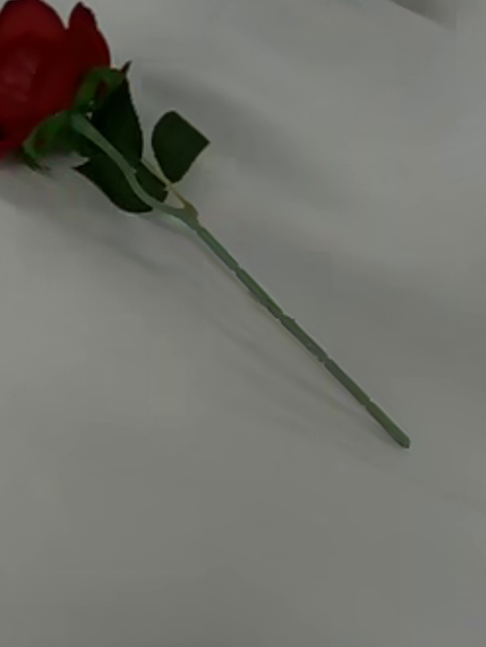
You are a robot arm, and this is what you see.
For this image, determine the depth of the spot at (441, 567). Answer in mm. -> ~383 mm
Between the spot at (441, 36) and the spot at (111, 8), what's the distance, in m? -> ~0.290 m
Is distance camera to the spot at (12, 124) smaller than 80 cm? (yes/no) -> Yes
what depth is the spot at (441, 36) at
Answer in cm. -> ~66.7 cm
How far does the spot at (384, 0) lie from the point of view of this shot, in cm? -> ~66.4 cm
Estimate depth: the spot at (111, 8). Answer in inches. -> ~20.6 in
